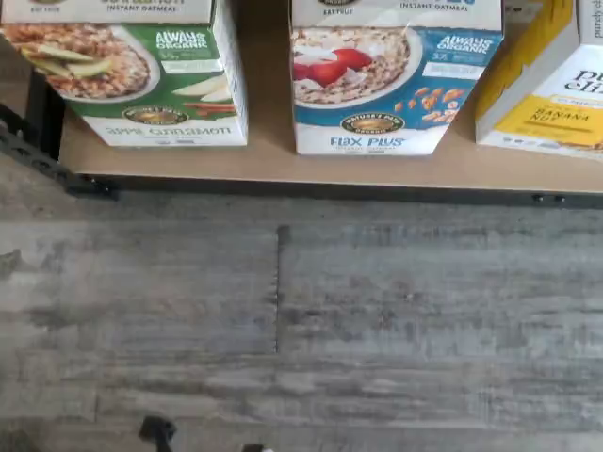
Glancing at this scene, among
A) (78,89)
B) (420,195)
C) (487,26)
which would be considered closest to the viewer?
(487,26)

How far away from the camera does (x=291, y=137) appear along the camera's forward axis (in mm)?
532

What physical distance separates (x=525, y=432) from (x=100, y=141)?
498 mm

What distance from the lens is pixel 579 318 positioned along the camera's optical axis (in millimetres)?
584

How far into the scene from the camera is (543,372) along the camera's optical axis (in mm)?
576

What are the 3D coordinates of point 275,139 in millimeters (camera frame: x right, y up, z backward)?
(-32, 90, -532)

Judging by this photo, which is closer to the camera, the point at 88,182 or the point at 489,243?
the point at 88,182

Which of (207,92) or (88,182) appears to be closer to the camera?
(207,92)

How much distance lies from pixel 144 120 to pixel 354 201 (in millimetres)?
240

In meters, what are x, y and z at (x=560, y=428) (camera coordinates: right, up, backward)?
(0.249, -0.191, -0.569)

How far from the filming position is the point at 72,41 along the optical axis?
0.342 metres

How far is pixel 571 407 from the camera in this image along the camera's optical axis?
571mm

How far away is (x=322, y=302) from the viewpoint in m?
0.587

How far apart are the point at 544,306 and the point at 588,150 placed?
16.9 centimetres

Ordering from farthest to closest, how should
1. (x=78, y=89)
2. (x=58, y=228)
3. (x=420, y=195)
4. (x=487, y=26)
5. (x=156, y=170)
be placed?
1. (x=58, y=228)
2. (x=420, y=195)
3. (x=156, y=170)
4. (x=78, y=89)
5. (x=487, y=26)

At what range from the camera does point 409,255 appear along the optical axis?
0.594 m

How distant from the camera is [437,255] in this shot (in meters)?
0.594

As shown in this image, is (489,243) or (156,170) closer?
(156,170)

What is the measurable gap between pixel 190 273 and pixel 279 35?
0.255 meters

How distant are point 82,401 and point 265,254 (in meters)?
0.235

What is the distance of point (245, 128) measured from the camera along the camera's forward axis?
504mm

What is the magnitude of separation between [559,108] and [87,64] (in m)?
0.332

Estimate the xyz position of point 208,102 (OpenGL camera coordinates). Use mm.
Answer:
(-75, 99, -421)
